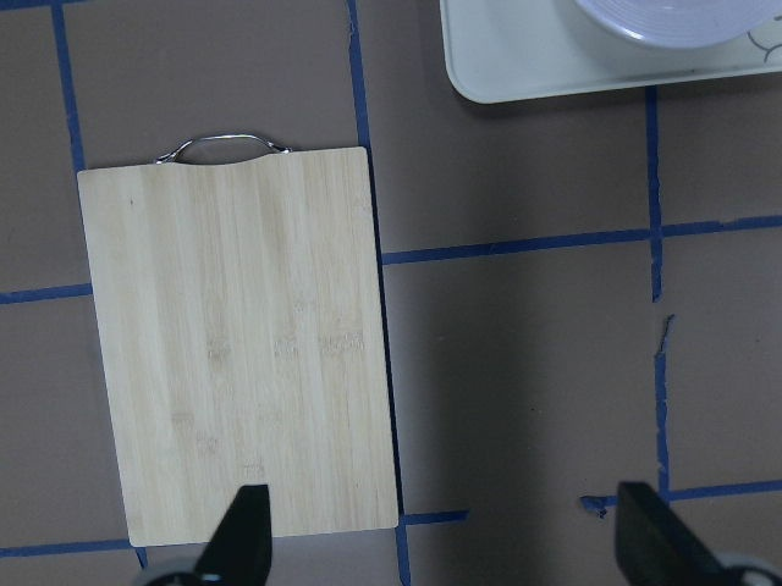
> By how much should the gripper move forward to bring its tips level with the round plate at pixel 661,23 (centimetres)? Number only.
31.4
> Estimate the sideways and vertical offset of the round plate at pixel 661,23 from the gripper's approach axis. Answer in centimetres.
right: 19.5, then up: 23.7
